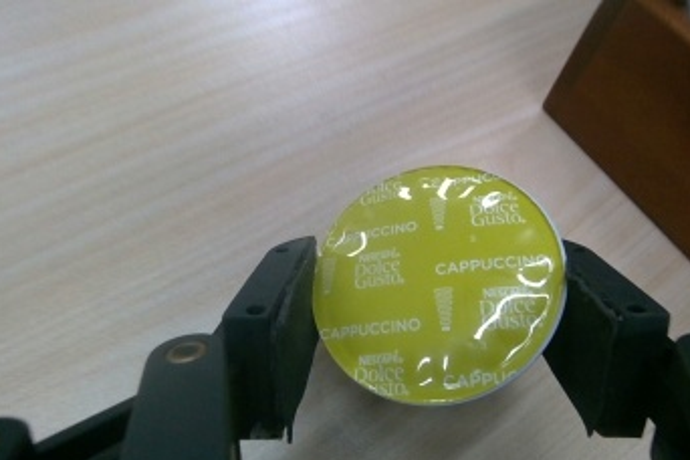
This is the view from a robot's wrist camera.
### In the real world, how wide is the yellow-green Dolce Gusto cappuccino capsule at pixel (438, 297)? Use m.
Something like 0.048 m.

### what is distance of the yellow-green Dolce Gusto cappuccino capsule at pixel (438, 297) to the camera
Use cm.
I'd estimate 7.8 cm.

